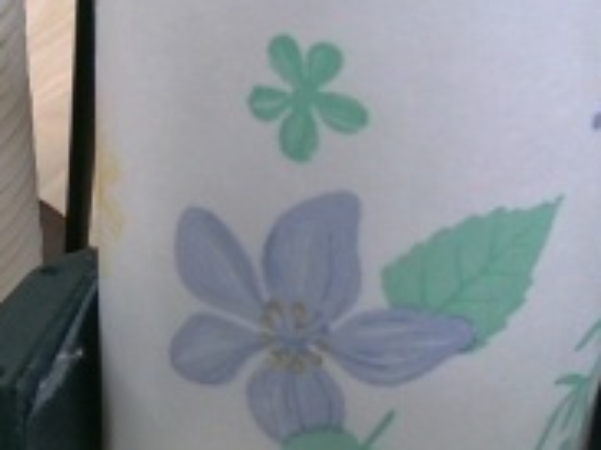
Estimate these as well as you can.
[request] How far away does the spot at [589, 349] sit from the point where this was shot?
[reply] The camera is separated from the spot at [589, 349] by 66mm.
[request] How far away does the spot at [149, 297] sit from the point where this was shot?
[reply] The camera is separated from the spot at [149, 297] by 62mm.
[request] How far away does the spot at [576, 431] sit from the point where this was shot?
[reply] The camera is separated from the spot at [576, 431] by 69mm.
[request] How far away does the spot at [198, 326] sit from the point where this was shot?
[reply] The camera is separated from the spot at [198, 326] by 60mm.
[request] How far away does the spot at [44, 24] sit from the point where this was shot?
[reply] The camera is separated from the spot at [44, 24] by 322mm.
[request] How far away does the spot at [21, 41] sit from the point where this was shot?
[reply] The camera is separated from the spot at [21, 41] by 137mm.
